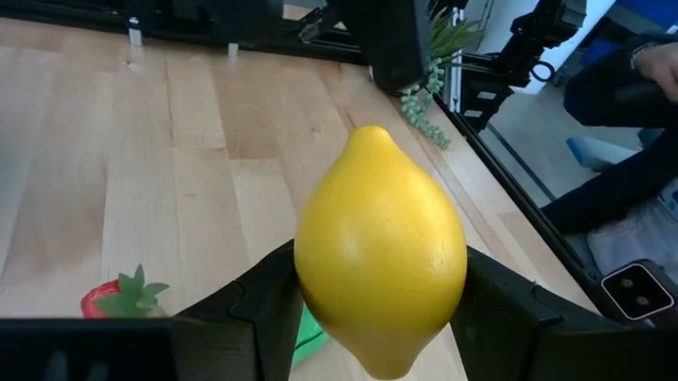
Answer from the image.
Does moving the strawberry at (123, 297) to the image centre require decreasing its x-coordinate?
A) no
B) yes
A
Which would a vertical shutter slit moving right-to-left across the frame expose first, the strawberry at (123, 297) or the yellow lemon?
A) the yellow lemon
B) the strawberry
A
